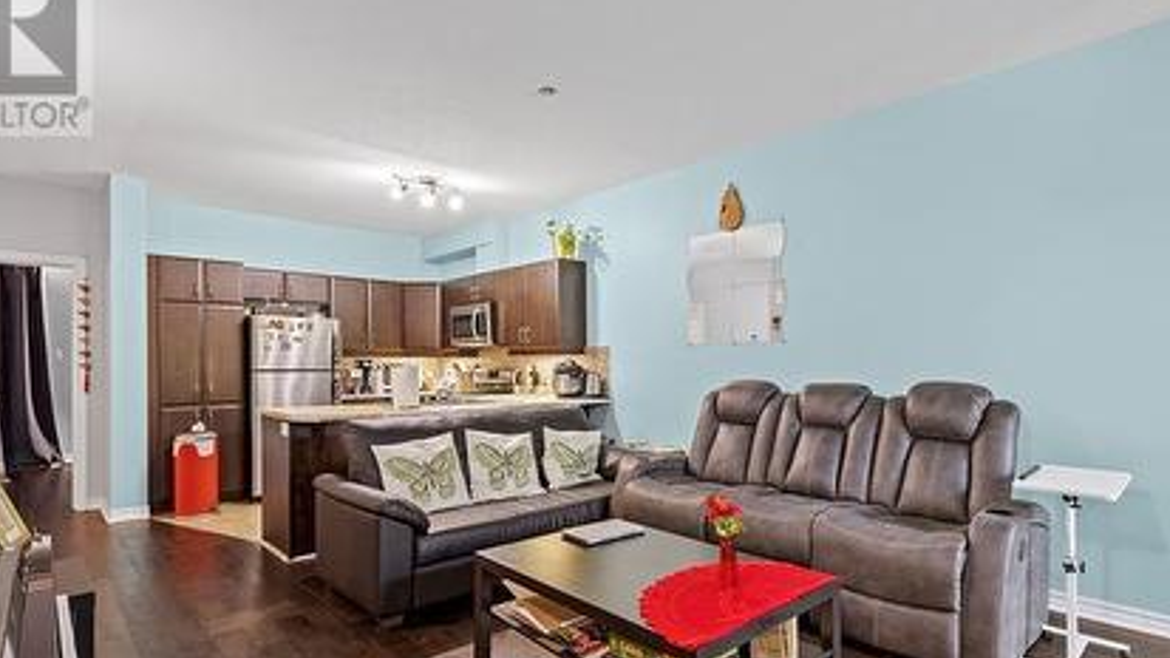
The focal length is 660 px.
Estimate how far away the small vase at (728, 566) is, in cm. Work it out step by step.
Endpoints: (727, 539), (729, 587)
Actual size ≈ 17.0 cm
Apparent size = √((729 − 727)² + (587 − 539)²) = 48 px
Distance = focal length × actual size / apparent size = 660 × 17.0 / 48 = 233.8 cm
